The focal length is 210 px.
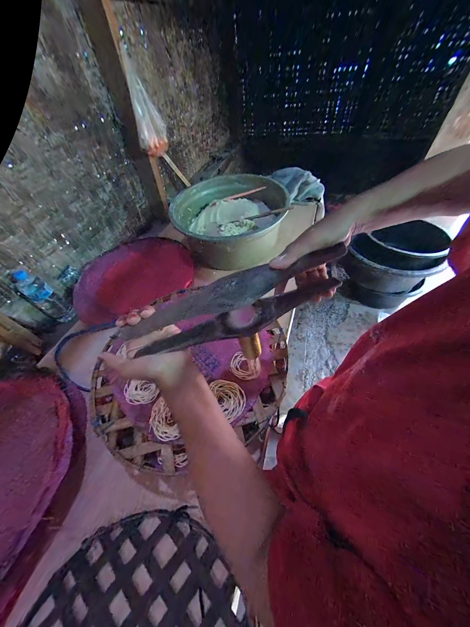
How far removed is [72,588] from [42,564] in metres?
0.081

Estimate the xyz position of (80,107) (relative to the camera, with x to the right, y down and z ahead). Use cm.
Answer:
(-55.6, -74.3, 76.7)

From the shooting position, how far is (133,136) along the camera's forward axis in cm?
96.1

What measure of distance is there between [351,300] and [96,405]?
181.7 centimetres

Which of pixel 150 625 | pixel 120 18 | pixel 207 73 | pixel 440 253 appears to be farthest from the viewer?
pixel 207 73

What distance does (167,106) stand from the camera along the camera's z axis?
115.6 cm

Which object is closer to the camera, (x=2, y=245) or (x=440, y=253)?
(x=2, y=245)

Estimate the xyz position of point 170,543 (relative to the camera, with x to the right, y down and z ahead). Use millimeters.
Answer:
(-106, 382, 355)

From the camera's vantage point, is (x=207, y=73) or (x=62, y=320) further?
(x=207, y=73)

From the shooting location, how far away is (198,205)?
897 mm

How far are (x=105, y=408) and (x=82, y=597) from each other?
0.263 meters

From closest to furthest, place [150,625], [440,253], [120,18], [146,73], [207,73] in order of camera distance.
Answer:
1. [150,625]
2. [120,18]
3. [146,73]
4. [440,253]
5. [207,73]

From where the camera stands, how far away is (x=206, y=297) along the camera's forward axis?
0.270 meters

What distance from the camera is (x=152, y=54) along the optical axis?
3.333 ft

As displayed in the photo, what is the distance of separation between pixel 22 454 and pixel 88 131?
1.050 metres

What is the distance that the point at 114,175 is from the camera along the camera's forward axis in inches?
37.12

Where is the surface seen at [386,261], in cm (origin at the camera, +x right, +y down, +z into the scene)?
(93.1, -31.5, 127.8)

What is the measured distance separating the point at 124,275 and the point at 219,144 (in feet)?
5.334

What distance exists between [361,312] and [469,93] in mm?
1289

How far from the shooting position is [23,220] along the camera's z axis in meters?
0.685

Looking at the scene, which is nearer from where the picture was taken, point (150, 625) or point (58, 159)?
point (150, 625)

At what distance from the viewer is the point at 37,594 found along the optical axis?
0.335 m

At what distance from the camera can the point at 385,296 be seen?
152.1 cm
